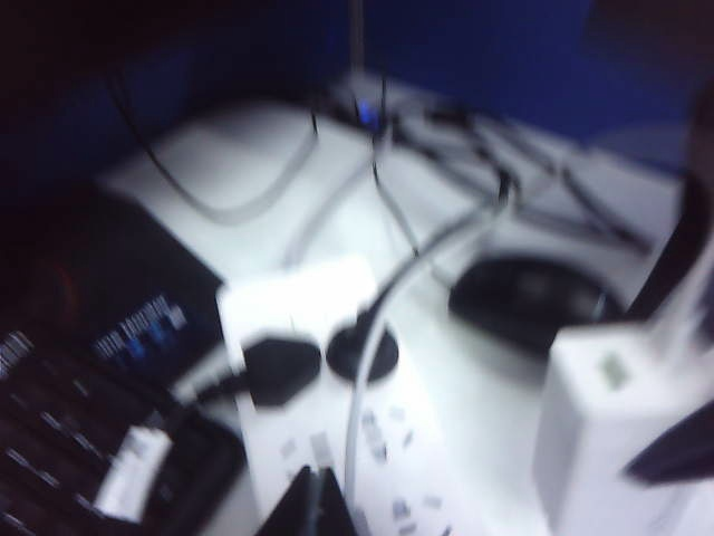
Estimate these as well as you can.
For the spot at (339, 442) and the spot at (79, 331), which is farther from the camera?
the spot at (79, 331)

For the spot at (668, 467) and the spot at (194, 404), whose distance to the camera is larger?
the spot at (194, 404)

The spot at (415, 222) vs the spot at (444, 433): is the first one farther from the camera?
yep

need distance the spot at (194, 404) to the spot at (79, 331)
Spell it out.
four inches

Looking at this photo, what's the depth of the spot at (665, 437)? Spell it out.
six inches

